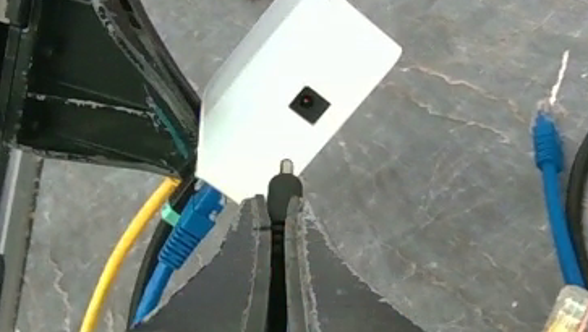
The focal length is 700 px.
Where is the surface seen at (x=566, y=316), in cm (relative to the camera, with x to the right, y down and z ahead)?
(8.9, 4.9, 23.2)

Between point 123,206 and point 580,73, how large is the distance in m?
0.267

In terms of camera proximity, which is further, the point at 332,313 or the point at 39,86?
the point at 39,86

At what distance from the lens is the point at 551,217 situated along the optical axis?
28.1 centimetres

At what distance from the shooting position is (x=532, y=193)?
0.306 metres

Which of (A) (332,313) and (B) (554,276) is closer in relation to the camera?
(A) (332,313)

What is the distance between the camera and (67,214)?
447 mm

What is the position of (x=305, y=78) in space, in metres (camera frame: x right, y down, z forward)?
(0.004, -0.028, 0.220)

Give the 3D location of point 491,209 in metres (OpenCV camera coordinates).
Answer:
(0.087, 0.019, 0.310)

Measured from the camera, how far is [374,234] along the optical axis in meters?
0.329

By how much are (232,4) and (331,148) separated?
203 mm

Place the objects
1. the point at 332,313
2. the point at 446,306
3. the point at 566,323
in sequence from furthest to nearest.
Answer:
the point at 446,306 > the point at 566,323 > the point at 332,313

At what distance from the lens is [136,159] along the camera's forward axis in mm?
278

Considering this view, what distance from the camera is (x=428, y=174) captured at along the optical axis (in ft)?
1.111

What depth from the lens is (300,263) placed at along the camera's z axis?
0.104 meters

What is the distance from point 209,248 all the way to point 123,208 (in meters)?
0.089

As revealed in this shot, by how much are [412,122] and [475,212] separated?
0.238 feet

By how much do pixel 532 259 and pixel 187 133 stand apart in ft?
0.484

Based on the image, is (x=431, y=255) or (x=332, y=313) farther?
(x=431, y=255)

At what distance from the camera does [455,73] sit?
0.375 meters

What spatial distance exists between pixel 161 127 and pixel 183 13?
310mm

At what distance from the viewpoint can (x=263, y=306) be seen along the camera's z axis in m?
0.089

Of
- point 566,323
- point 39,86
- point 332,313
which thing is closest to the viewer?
point 332,313
